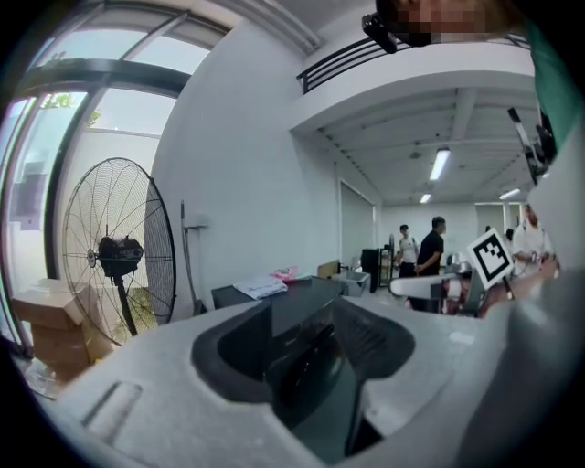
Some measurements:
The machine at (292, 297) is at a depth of 0.60 m.
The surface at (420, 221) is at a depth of 4.17 m.
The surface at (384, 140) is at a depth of 1.74 m.
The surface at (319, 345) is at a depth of 0.47 m.
